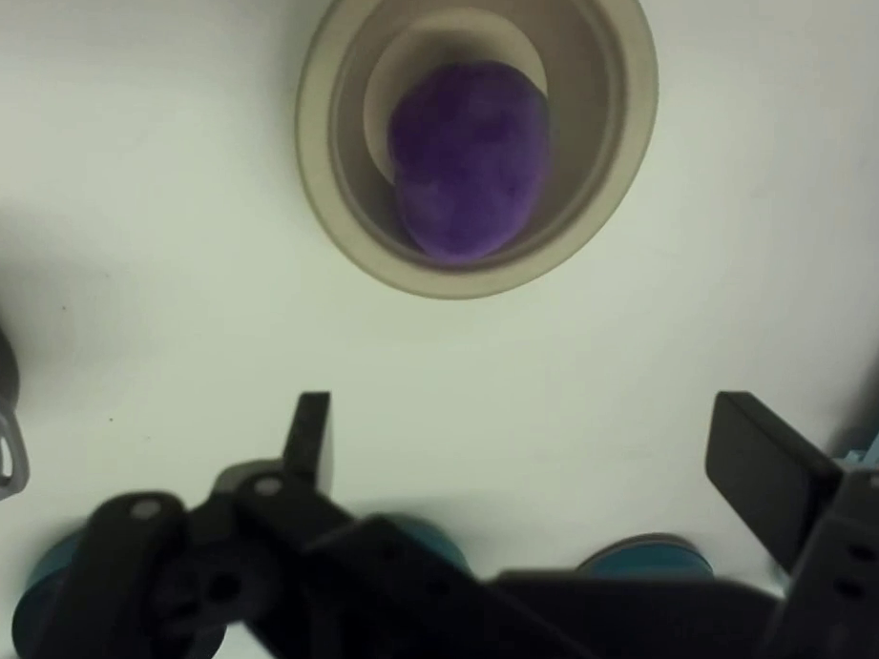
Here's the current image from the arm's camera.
> State whether the purple plushie lies to the right or left of the white bowl at (315, 146) as seen in the image. Return JSON.
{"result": "right"}
> Is the purple plushie under 10cm across? Return JSON.
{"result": true}
